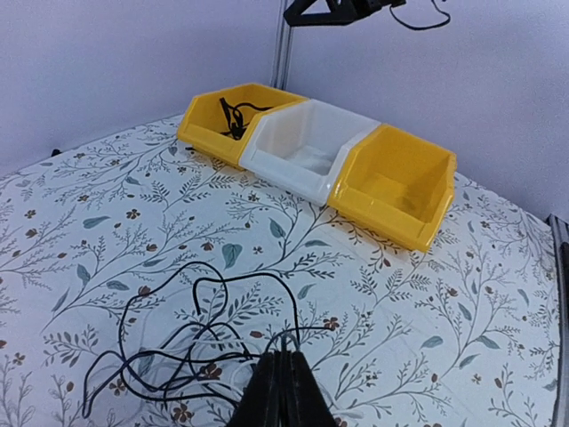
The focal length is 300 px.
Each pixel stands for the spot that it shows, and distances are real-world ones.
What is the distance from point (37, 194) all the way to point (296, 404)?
0.414m

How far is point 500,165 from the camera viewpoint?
49.3 centimetres

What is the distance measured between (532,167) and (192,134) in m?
0.619

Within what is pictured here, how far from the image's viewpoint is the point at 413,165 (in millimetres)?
411

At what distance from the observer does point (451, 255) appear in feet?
1.054

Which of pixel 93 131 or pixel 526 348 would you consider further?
pixel 93 131

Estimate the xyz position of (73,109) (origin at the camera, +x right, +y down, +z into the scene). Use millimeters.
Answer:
(-353, -169, 412)

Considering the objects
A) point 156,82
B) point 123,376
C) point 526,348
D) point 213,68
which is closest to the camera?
point 123,376

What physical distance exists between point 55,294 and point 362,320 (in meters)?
0.273

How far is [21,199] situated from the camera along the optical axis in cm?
29.8

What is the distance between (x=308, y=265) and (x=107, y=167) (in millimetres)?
308

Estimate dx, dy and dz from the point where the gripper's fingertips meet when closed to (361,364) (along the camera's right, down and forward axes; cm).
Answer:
(6.1, 6.7, 11.4)

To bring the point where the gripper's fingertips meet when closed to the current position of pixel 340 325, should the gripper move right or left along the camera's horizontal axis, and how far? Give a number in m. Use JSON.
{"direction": "right", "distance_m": 0.048}

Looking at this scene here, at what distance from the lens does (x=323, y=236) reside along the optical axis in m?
0.324

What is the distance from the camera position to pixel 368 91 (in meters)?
0.629

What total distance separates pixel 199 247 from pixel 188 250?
11mm

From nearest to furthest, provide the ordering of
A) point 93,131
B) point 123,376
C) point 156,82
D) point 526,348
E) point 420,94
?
point 123,376, point 526,348, point 93,131, point 156,82, point 420,94

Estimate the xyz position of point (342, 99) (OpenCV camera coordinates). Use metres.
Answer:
(0.145, -0.262, 0.680)

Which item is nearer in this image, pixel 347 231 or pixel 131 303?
pixel 131 303

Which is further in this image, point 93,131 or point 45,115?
point 93,131

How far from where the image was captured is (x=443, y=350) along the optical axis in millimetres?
219

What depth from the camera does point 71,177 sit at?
0.349 meters

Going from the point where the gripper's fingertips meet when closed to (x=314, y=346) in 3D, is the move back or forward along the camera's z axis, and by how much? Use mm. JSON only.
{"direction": "forward", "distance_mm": 124}

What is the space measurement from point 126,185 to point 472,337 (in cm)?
42.4

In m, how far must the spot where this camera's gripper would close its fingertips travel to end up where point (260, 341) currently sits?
0.133

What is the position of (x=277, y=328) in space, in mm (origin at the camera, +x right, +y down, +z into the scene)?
(-3, 94, 227)

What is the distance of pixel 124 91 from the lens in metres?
0.473
